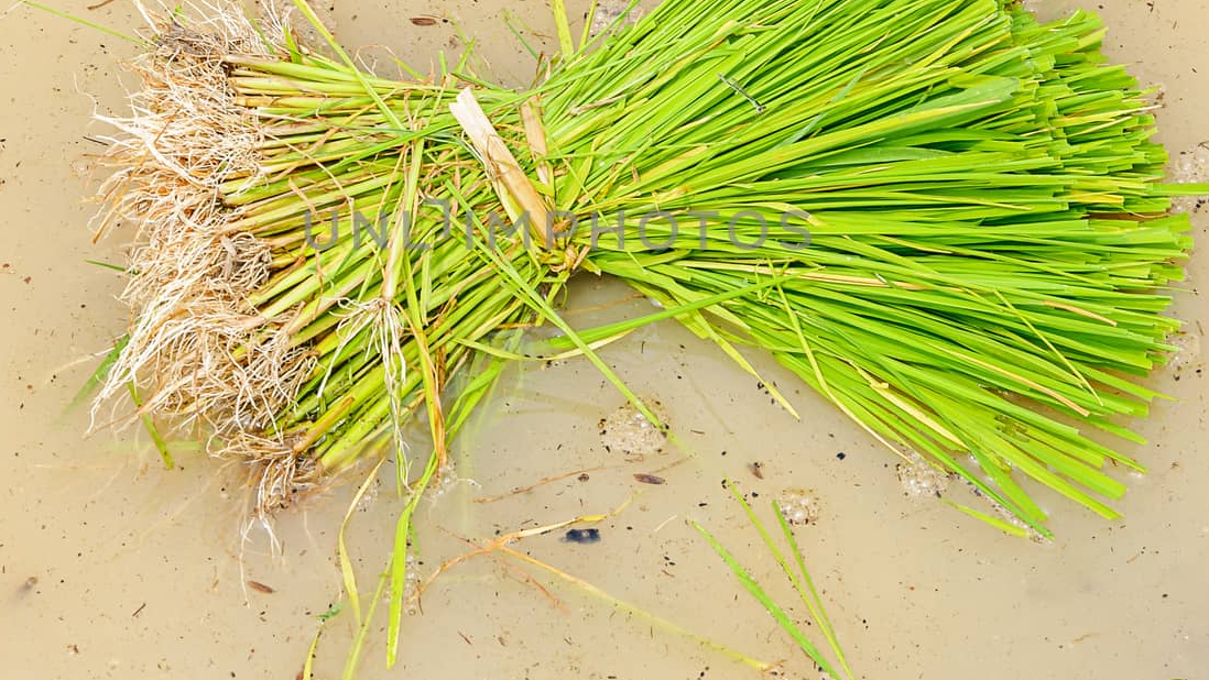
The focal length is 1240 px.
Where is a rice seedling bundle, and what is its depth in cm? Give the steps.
Location: (676, 183)
Edge pixels: (139, 236), (1161, 174)
Apparent size = √((1161 - 139)² + (236 - 174)²) = 1024 px
Real size ≈ 33.0 cm
Depth = focal length · real size / apparent size = 1240 · 33.0 / 1024 = 40.0 cm
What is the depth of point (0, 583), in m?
0.434
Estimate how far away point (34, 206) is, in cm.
45.5
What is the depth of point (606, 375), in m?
0.437
